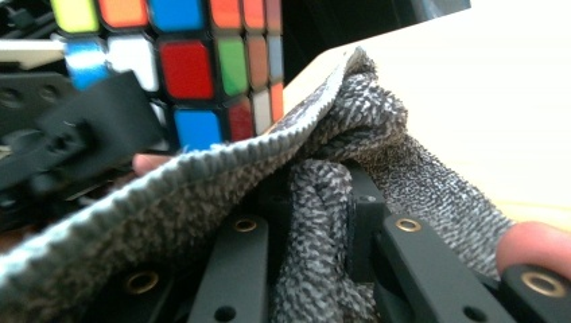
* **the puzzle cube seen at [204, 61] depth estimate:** 0.08 m
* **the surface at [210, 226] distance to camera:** 0.07 m
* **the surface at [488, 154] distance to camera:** 0.22 m
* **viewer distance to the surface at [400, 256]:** 0.06 m
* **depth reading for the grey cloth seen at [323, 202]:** 0.08 m
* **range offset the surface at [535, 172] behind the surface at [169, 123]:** 0.10 m
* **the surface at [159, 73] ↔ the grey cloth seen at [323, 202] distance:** 0.06 m
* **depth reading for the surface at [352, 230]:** 0.08 m
